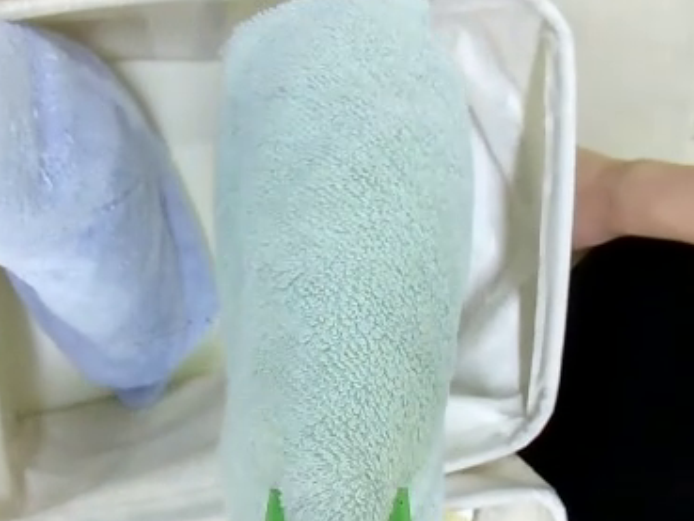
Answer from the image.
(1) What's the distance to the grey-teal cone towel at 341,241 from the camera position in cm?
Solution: 15.0cm
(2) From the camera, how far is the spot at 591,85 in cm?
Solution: 138.1cm
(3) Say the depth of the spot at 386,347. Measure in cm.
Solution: 14.1cm
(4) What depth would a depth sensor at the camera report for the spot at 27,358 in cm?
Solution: 35.4cm
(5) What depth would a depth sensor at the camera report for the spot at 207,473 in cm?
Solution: 29.2cm
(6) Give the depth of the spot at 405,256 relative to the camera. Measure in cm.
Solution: 15.2cm
